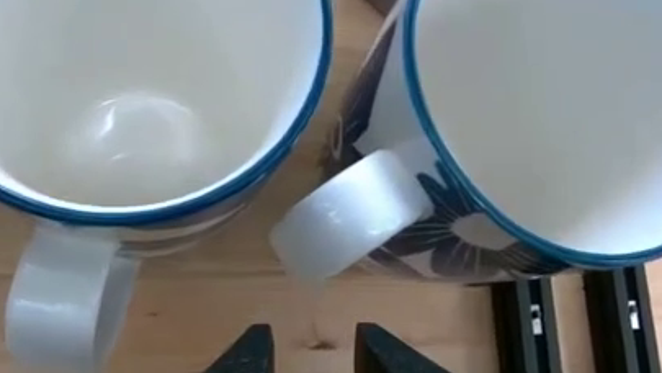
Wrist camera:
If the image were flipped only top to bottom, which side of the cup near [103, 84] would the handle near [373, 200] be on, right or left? right
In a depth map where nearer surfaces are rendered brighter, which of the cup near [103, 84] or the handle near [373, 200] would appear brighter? the handle
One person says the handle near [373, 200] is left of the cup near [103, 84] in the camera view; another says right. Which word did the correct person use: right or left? right
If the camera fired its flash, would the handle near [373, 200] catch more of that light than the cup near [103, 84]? yes
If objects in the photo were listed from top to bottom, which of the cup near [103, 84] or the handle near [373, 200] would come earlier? the cup
